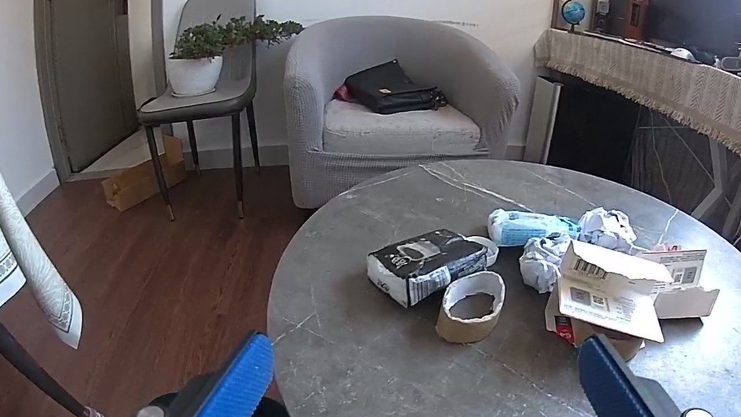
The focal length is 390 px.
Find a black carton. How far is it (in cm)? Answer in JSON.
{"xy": [426, 263], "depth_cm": 26.0}
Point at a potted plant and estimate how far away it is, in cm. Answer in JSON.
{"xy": [202, 65], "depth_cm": 111.8}
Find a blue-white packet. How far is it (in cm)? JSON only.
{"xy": [528, 224], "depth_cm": 30.8}
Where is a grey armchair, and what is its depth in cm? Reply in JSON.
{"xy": [401, 135], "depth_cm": 111.4}
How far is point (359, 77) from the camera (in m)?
1.387
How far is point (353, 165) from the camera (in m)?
1.127
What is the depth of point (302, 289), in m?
0.268
